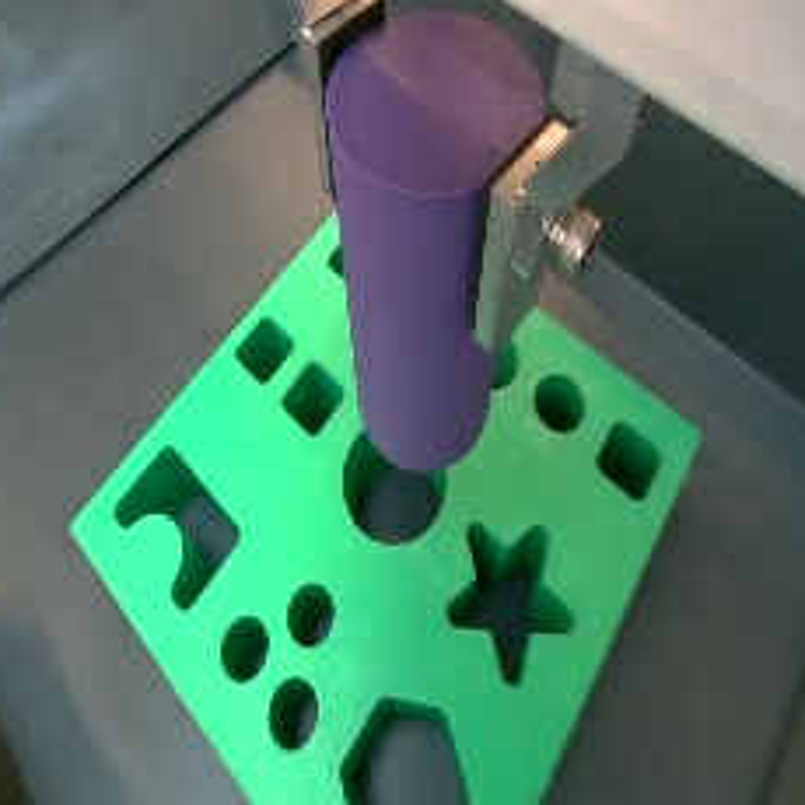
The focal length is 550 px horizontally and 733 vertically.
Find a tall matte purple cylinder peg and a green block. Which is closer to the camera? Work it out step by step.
Tall matte purple cylinder peg: pixel (425, 110), depth ≈ 12.0 cm
Green block: pixel (285, 558), depth ≈ 26.2 cm
Comparison: 12.0 < 26.2
Closer to the camera: tall matte purple cylinder peg
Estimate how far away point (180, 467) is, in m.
0.31
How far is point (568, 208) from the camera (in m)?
0.11
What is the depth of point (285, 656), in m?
0.24
